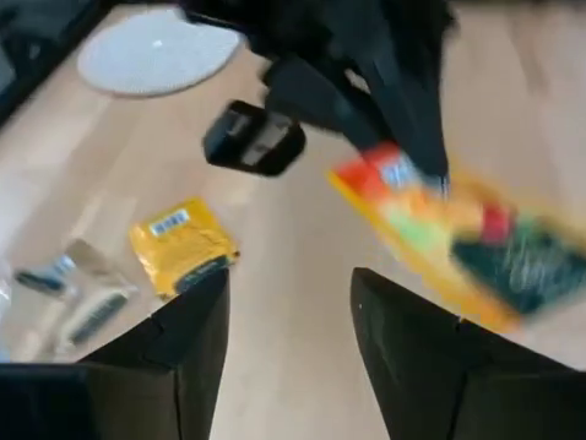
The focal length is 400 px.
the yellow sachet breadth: 6.6 centimeters
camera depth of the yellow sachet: 29.4 centimeters
